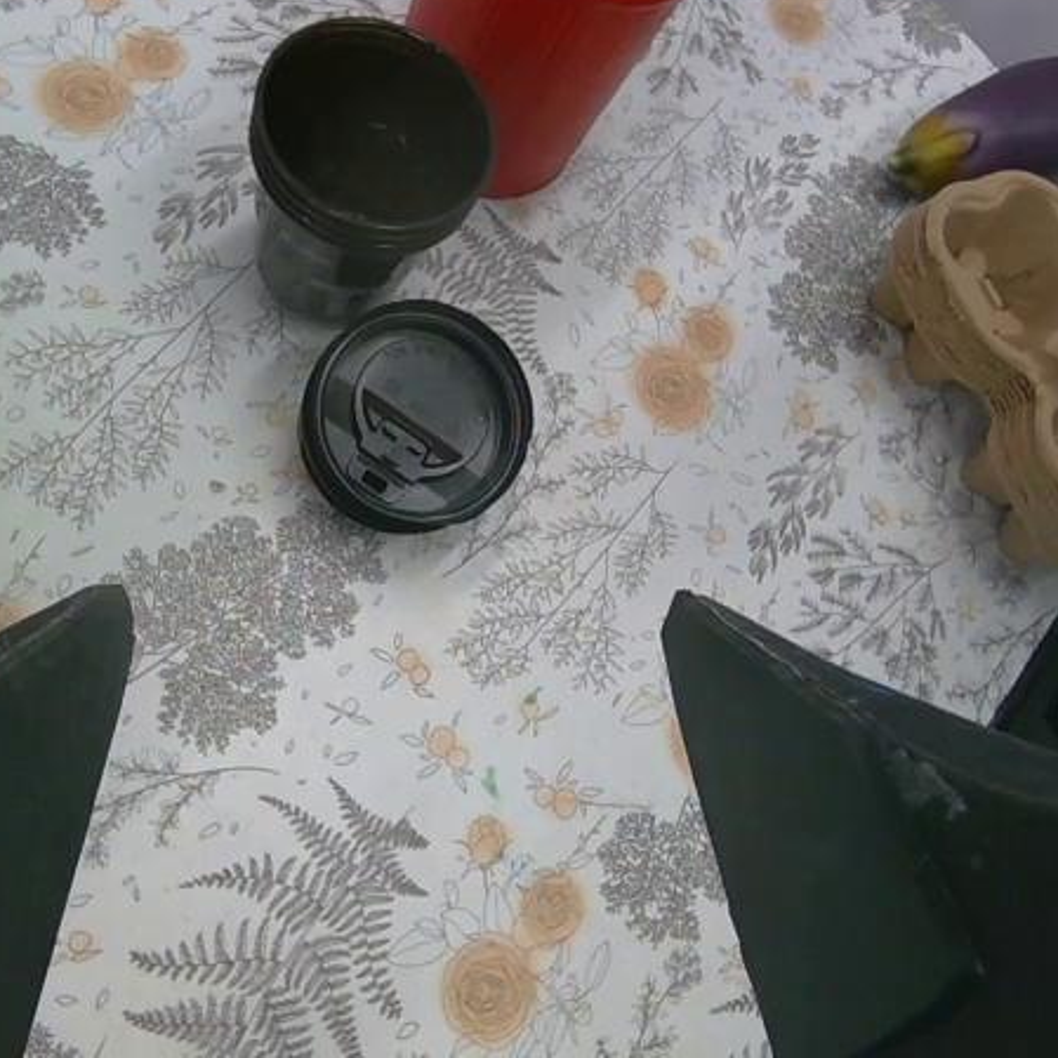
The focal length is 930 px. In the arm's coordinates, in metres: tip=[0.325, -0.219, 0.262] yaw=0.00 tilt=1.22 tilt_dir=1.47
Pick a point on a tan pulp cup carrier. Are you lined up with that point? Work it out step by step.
Tan pulp cup carrier: pixel (1049, 375)
Going straight down, the gripper lands at: (236, 730)
Gap right in the image ≈ 0.380 m
Gap up in the image ≈ 0.176 m
Image right, in the arm's axes = (cos(yaw), sin(yaw)) = (cos(0.00), sin(0.00)) = (1.000, 0.000)
Image up, in the arm's axes = (-sin(yaw), cos(yaw)) = (0.000, 1.000)
Move = gap right · image right + gap up · image up = 0.380 · (1.000, 0.000) + 0.176 · (0.000, 1.000) = (0.380, 0.176) m
Target = tip + move = (0.325, -0.219) + (0.380, 0.176) = (0.705, -0.043) m
Length of the move = √(0.380² + 0.176²) = 0.419 m
Lined up (within 0.02 m)? 0.419 ≥ 0.02, so no
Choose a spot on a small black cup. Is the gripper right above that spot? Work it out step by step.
Small black cup: pixel (371, 151)
Going straight down, the gripper lands at: (236, 730)
Gap right in the image ≈ 0.030 m
Gap up in the image ≈ 0.220 m
Image right, in the arm's axes = (cos(yaw), sin(yaw)) = (cos(0.00), sin(0.00)) = (1.000, 0.000)
Image up, in the arm's axes = (-sin(yaw), cos(yaw)) = (0.000, 1.000)
Move = gap right · image right + gap up · image up = 0.030 · (1.000, 0.000) + 0.220 · (0.000, 1.000) = (0.030, 0.220) m
Target = tip + move = (0.325, -0.219) + (0.030, 0.220) = (0.355, 0.001) m
Length of the move = √(0.030² + 0.220²) = 0.222 m
Lined up (within 0.02 m)? 0.222 ≥ 0.02, so no
